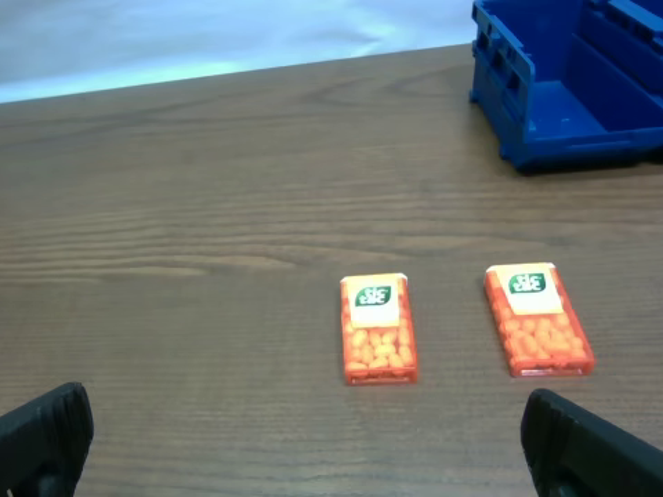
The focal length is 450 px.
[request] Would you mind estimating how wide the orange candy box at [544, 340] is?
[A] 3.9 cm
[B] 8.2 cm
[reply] A
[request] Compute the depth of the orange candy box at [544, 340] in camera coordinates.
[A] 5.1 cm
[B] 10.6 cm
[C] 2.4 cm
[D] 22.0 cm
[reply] D
